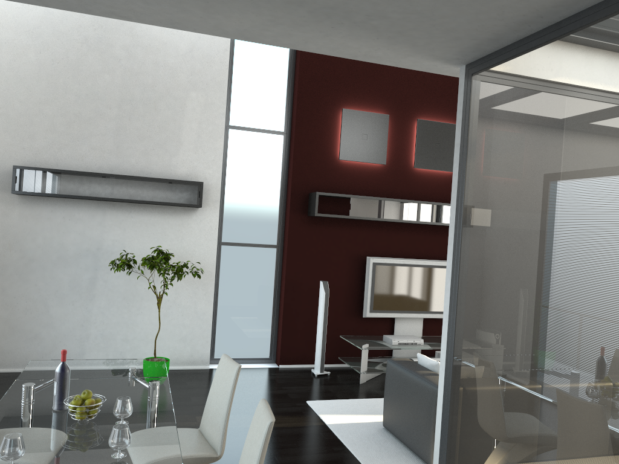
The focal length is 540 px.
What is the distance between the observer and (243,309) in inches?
275

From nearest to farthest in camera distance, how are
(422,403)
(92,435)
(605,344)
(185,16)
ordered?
(605,344) → (185,16) → (92,435) → (422,403)

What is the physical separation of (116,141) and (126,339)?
7.67 ft

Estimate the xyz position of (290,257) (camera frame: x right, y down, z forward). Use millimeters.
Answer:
(-246, 332, 6937)

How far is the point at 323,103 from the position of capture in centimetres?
702

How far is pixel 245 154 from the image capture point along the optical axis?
6.94 m

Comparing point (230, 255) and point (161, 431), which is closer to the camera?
point (161, 431)

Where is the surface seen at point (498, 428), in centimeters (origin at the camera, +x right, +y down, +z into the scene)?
(82, 85, 232)

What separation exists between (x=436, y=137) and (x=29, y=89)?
5123mm

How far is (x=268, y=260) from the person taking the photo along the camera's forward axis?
278 inches

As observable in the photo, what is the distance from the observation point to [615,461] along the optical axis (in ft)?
5.76

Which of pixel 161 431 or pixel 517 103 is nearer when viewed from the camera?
pixel 517 103

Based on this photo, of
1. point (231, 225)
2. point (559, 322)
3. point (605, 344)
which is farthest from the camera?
point (231, 225)

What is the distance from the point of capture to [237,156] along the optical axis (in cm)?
691

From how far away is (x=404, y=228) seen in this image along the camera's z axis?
7.42 meters

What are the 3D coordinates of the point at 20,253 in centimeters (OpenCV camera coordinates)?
(-323, 24, 599)

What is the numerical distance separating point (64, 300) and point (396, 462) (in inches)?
162

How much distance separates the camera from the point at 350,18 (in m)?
2.22

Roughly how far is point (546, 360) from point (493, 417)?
0.43 m

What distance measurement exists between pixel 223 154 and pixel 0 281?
9.61ft

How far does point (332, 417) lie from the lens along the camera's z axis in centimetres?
518

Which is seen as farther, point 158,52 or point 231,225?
point 231,225

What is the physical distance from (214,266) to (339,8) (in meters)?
4.88
